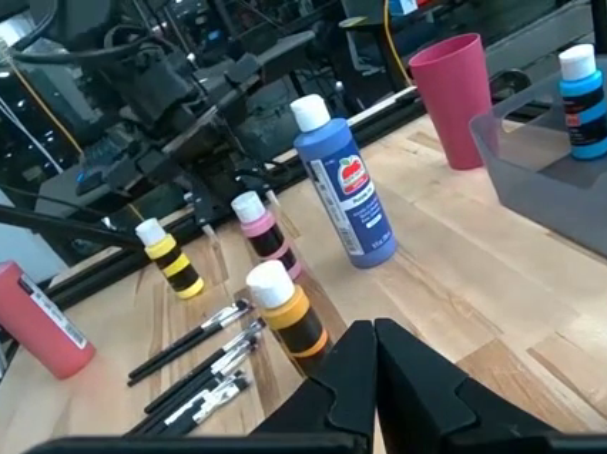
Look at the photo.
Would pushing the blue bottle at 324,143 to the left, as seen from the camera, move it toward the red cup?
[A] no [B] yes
[A]
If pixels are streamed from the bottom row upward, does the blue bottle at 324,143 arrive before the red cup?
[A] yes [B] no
[A]
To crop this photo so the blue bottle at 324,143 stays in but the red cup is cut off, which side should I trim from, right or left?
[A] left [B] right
[B]
